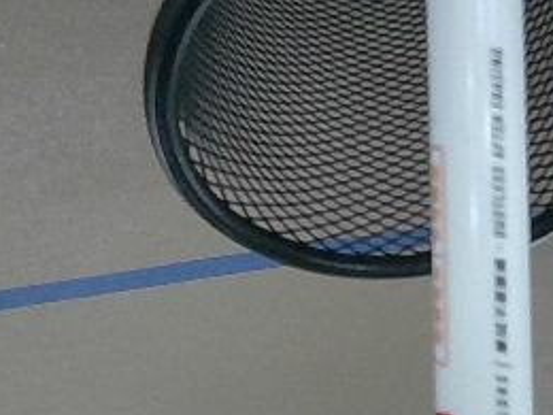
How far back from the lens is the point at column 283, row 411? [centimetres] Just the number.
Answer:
44.3
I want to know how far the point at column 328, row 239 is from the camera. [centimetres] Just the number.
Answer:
21.2
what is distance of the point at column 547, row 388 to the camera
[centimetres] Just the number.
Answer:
43.7
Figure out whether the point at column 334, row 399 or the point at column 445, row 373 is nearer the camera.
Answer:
point at column 445, row 373
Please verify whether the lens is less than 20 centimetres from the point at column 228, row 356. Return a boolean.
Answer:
False
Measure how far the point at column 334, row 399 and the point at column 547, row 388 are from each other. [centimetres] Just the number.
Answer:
9.7
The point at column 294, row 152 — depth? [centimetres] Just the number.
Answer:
21.9
